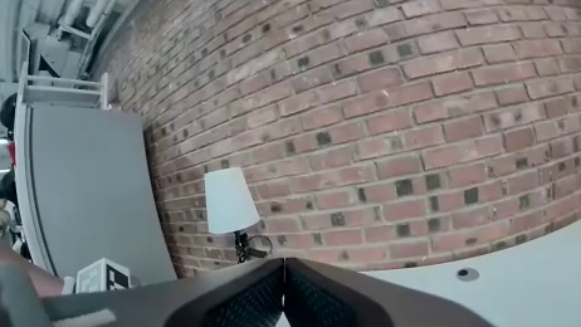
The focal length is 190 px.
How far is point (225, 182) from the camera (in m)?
0.519
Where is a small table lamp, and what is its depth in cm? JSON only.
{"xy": [232, 211], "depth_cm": 50.3}
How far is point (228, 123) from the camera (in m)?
0.649
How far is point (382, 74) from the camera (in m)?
0.438
